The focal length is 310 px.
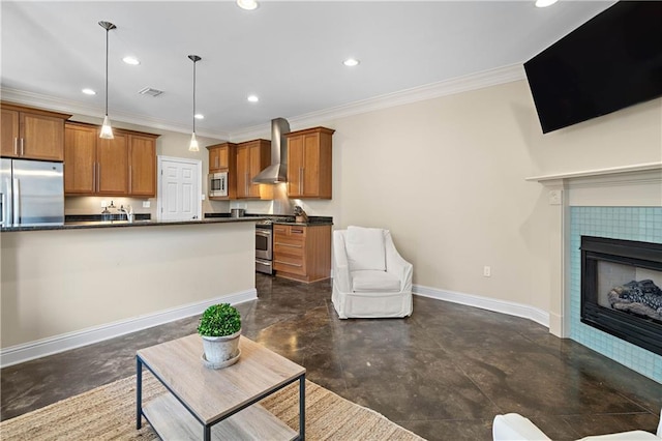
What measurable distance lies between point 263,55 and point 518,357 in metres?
3.65

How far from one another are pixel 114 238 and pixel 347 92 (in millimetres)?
3267

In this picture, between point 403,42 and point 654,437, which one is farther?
point 403,42

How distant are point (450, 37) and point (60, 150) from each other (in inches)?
202

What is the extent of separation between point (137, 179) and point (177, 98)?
5.88 ft

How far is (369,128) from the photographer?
4.70 meters

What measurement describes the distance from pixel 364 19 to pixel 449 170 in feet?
6.96

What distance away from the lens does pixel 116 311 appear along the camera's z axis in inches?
115

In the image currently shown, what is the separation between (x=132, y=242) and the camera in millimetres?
2988

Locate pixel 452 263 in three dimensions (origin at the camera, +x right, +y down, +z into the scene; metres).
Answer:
(1.56, 0.55, 3.97)

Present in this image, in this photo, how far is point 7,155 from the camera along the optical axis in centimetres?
394

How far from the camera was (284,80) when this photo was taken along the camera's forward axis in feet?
12.7

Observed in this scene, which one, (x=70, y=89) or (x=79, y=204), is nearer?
(x=70, y=89)

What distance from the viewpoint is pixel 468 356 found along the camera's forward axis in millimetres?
2537

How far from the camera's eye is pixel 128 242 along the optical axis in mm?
2963

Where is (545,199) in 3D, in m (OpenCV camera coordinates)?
(2.23, -0.22, 3.22)

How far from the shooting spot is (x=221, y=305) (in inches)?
61.0

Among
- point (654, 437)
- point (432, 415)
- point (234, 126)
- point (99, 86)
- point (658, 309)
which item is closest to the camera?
point (654, 437)

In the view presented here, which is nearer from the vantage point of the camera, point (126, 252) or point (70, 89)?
point (126, 252)

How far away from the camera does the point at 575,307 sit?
2.84 metres

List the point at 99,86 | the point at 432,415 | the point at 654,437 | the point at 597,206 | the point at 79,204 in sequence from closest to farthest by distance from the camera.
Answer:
1. the point at 654,437
2. the point at 432,415
3. the point at 597,206
4. the point at 99,86
5. the point at 79,204

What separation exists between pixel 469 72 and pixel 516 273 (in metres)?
2.36

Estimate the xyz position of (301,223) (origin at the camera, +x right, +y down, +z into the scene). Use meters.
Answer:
(-0.49, 0.04, 5.12)
